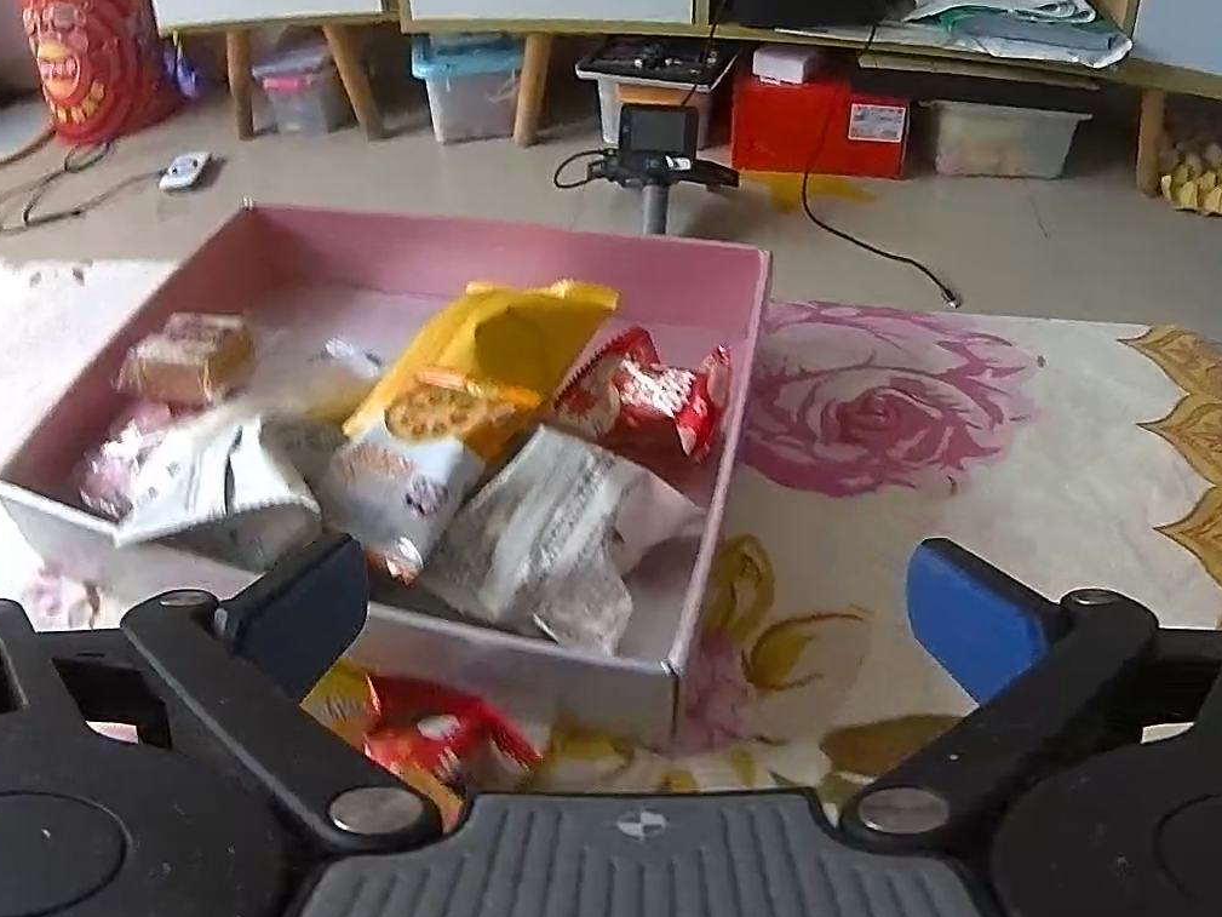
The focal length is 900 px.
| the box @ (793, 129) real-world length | 0.230 meters. |
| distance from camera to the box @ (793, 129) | 1.113 meters. |
